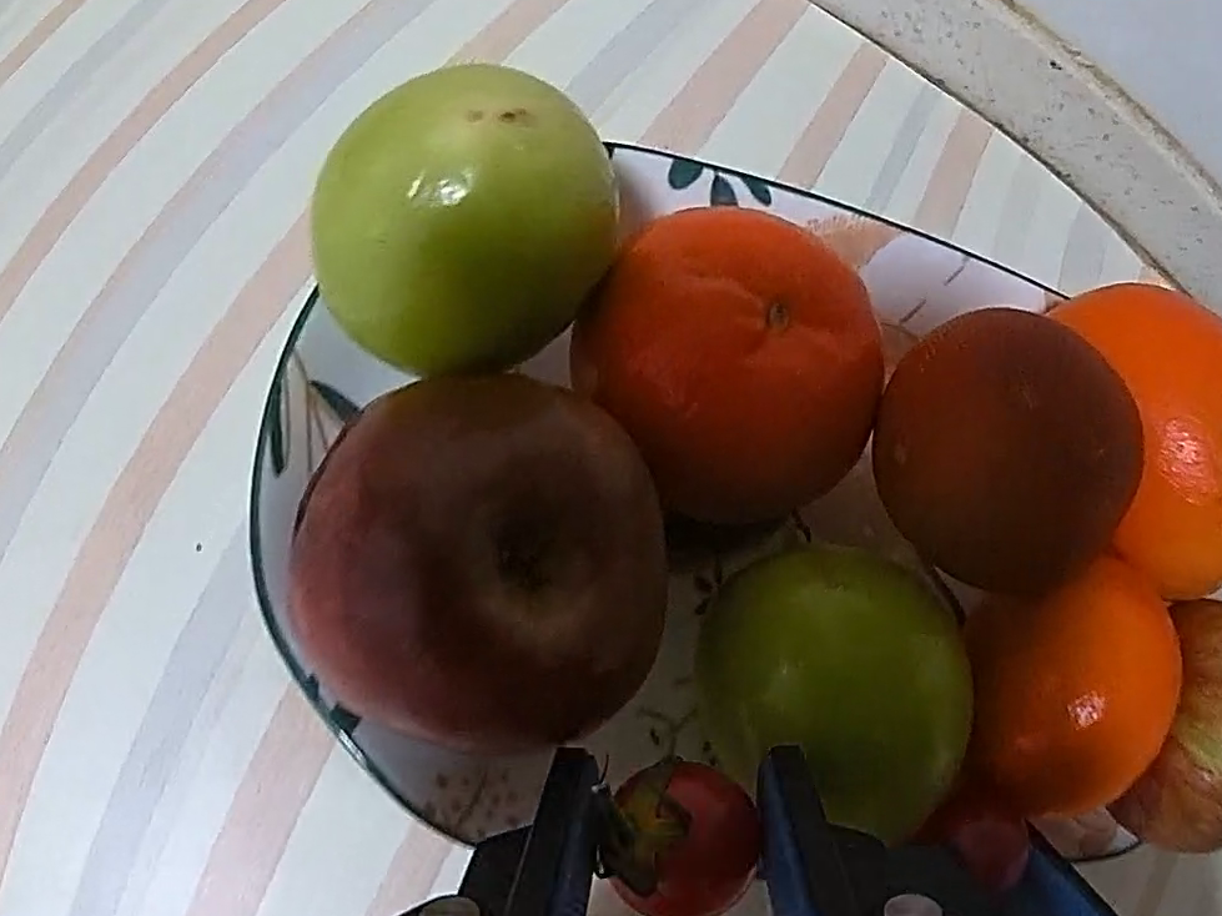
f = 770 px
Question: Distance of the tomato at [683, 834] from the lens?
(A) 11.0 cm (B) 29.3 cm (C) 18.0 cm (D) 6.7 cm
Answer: A

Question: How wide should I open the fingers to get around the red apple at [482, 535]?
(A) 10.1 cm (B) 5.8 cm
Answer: B

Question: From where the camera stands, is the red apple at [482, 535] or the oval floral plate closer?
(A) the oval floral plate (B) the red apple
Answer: B

